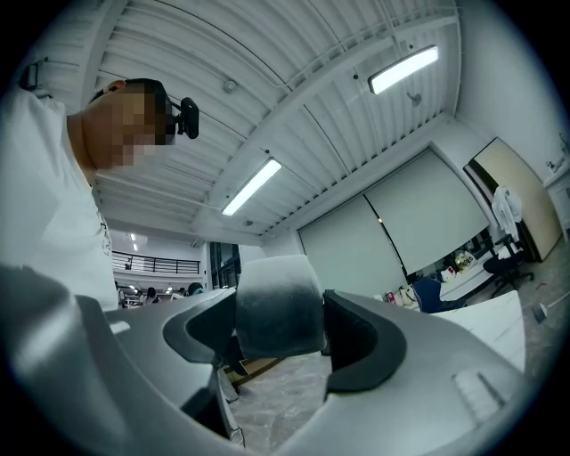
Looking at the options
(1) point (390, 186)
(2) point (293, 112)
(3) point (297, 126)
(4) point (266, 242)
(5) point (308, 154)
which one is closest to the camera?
(2) point (293, 112)

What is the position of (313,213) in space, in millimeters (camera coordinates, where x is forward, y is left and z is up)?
(3187, -778, 276)

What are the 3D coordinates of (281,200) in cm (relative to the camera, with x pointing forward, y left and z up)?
(294.4, -0.4, 52.9)

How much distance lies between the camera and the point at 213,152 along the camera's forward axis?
1586mm

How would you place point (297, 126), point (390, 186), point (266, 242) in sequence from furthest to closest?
1. point (266, 242)
2. point (390, 186)
3. point (297, 126)

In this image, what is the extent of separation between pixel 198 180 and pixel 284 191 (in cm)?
159.9

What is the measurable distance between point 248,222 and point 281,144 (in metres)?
1.502

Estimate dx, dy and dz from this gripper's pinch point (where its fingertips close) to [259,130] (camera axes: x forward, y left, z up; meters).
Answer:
(1.259, 0.248, 1.145)

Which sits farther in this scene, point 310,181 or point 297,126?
point 310,181

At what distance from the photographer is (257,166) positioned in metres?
1.988

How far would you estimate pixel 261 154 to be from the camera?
1806mm

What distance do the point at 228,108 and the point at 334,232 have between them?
2.986 m

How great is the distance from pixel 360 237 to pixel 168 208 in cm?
392.2

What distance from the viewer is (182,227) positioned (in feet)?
8.413

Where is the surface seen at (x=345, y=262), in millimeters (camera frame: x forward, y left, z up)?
(2705, -1375, -816)

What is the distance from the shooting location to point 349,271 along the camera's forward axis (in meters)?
2.596

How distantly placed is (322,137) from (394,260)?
8.230ft

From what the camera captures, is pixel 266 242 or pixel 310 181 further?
pixel 266 242

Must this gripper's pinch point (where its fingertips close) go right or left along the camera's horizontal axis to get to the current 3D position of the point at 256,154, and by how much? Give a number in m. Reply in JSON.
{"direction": "left", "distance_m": 0.345}

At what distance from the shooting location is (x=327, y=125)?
1.590m

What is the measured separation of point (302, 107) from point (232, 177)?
1300 millimetres

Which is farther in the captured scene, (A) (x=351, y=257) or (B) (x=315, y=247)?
(B) (x=315, y=247)

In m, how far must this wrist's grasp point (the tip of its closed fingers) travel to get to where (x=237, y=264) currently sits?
5.999

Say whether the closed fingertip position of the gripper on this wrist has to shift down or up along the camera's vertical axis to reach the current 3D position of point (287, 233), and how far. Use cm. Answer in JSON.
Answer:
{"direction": "down", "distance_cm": 19.7}

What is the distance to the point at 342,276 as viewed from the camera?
2.670 meters

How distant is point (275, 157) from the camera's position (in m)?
1.910

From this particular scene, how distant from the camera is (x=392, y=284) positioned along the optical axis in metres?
1.992
